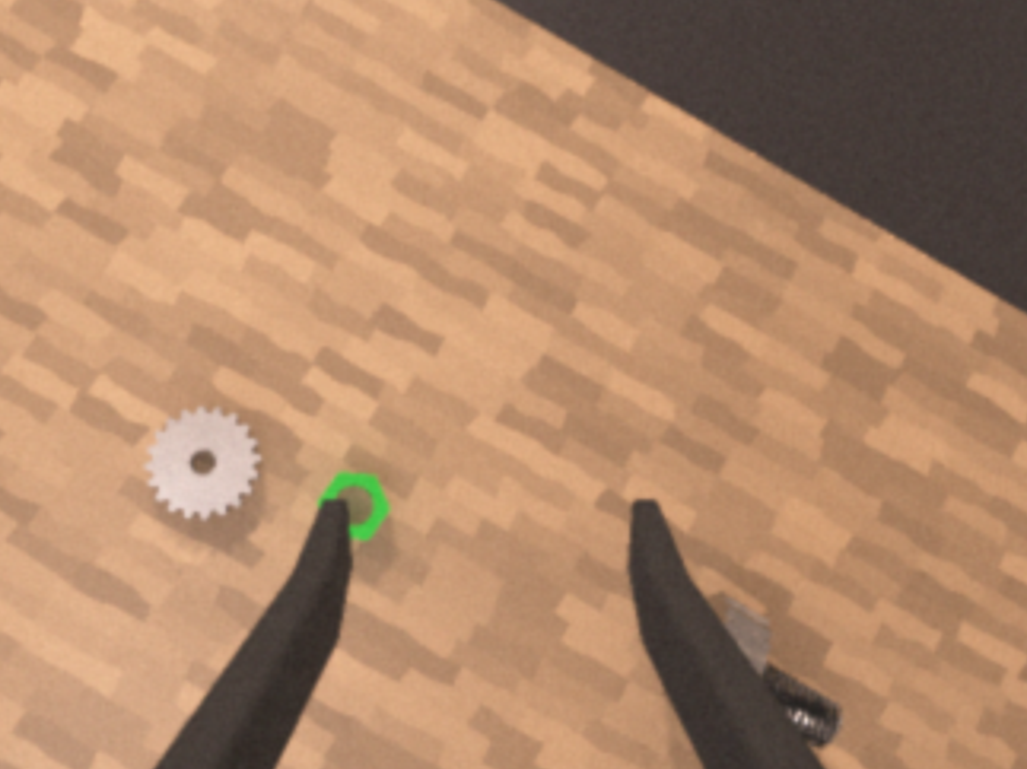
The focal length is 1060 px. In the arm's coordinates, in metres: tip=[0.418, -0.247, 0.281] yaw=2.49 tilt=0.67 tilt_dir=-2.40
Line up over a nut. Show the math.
Nut: pixel (376, 500)
Spot straight below the gripper: (395, 523)
Error right in the image ≈ -0.008 m
Error up in the image ≈ 0.009 m
Image right, in the arm's axes = (cos(yaw), sin(yaw)) = (cos(2.49), sin(2.49)) = (-0.795, 0.606)
Image up, in the arm's axes = (-sin(yaw), cos(yaw)) = (-0.606, -0.795)
Move = error right × image right + error up × image up = -0.008 × (-0.795, 0.606) + 0.009 × (-0.606, -0.795) = (0.001, -0.012) m
New position = tip + move = (0.418, -0.247) + (0.001, -0.012) = (0.419, -0.259) m
Length of the move = √(0.001² + (-0.012)²) = 0.012 m
Already lined up (within 0.02 m)? 0.012 < 0.02, so yes
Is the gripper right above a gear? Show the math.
Gear: pixel (182, 455)
Spot straight below the gripper: (395, 523)
Error right in the image ≈ -0.086 m
Error up in the image ≈ 0.027 m
Image right, in the arm's axes = (cos(yaw), sin(yaw)) = (cos(2.49), sin(2.49)) = (-0.795, 0.606)
Image up, in the arm's axes = (-sin(yaw), cos(yaw)) = (-0.606, -0.795)
Move = error right × image right + error up × image up = -0.086 × (-0.795, 0.606) + 0.027 × (-0.606, -0.795) = (0.052, -0.074) m
New position = tip + move = (0.418, -0.247) + (0.052, -0.074) = (0.470, -0.321) m
Length of the move = √(0.052² + (-0.074)²) = 0.090 m
Lined up (within 0.02 m)? 0.090 ≥ 0.02, so no
